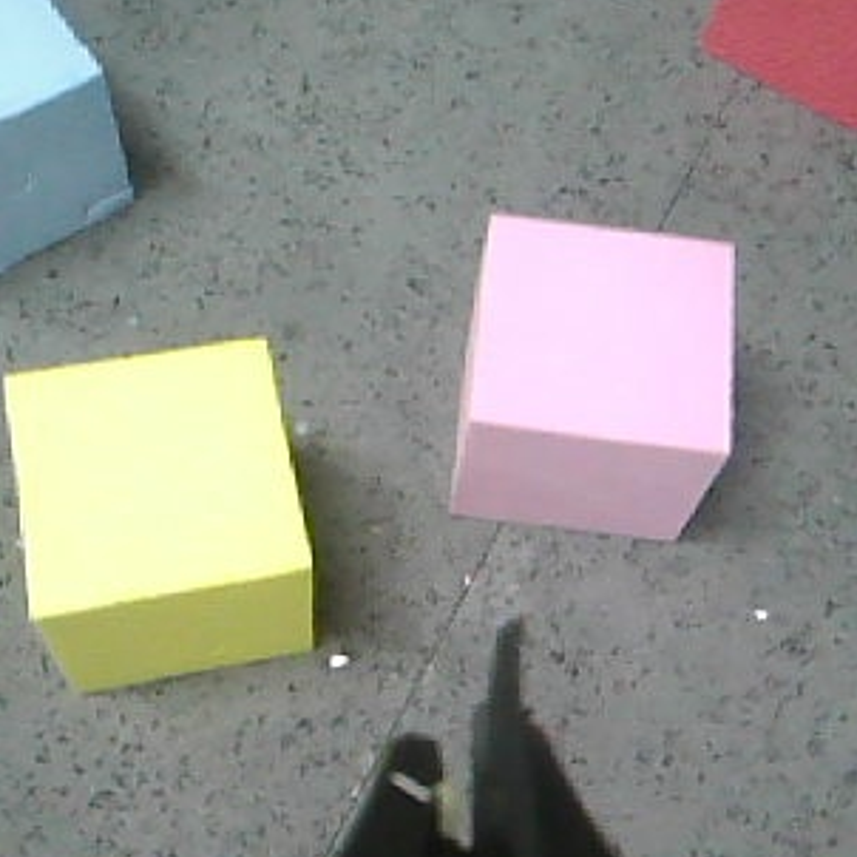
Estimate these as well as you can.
* **the pink cube at (600, 361) grip opening:** 6.4 cm.
* **the pink cube at (600, 361) depth from viewpoint:** 33.4 cm.
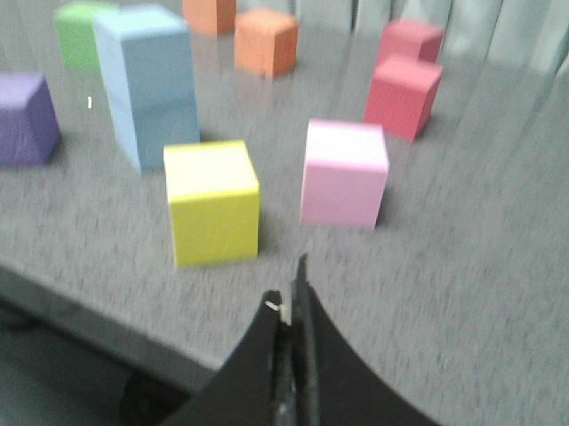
* **the blue block at (143, 40) depth from viewpoint:** 33.8 cm.
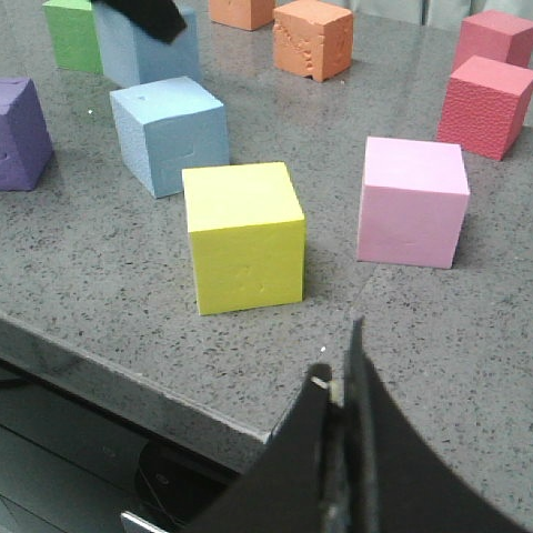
* **the blue block at (171, 124) depth from viewpoint:** 37.2 cm.
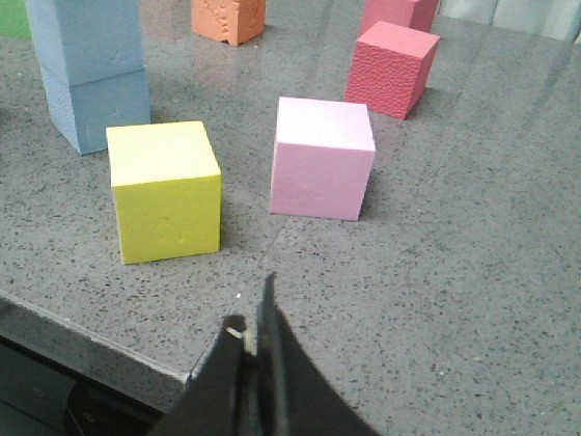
* **the pink cube at (324, 140) depth from viewpoint:** 32.5 cm.
